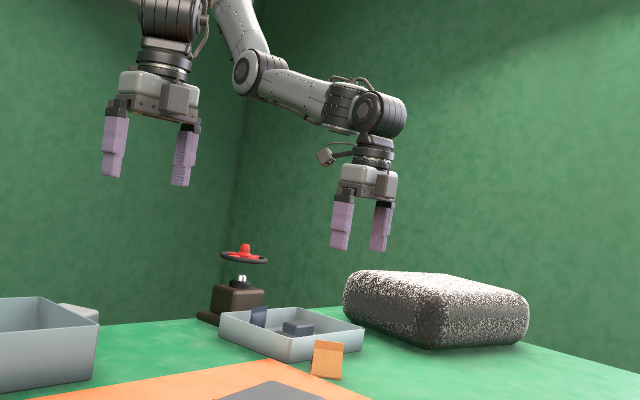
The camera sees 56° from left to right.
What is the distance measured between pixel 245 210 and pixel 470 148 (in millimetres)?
1493

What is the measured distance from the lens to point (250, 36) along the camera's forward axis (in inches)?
49.05

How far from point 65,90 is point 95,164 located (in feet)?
1.277

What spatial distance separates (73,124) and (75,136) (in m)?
0.059

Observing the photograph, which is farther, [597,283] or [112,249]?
[112,249]

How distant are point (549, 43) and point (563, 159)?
51.2 centimetres

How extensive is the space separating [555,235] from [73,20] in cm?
239.9

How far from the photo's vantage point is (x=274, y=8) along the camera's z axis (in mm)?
3676

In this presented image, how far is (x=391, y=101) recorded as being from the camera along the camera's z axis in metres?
0.945

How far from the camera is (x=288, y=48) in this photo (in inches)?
140.64

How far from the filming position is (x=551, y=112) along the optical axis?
256.2cm

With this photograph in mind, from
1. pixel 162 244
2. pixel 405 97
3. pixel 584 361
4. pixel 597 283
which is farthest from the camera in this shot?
pixel 162 244

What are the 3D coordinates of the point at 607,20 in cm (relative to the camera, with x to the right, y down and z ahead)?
(117.1, -73.1, 245.1)

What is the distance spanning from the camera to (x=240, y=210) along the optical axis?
12.175ft

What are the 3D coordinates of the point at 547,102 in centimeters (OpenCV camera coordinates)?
(97.4, -41.7, 257.6)

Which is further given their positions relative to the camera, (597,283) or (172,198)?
(172,198)

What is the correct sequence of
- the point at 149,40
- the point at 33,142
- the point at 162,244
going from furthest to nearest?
1. the point at 162,244
2. the point at 33,142
3. the point at 149,40

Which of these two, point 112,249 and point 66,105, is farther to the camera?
point 112,249

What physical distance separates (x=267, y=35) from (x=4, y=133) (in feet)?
5.402

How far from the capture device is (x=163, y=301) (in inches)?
136.17

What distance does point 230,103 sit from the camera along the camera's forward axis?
366.3 cm

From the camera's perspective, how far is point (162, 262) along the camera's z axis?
342.0 centimetres

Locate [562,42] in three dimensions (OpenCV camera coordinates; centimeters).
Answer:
(103.1, -67.0, 255.8)
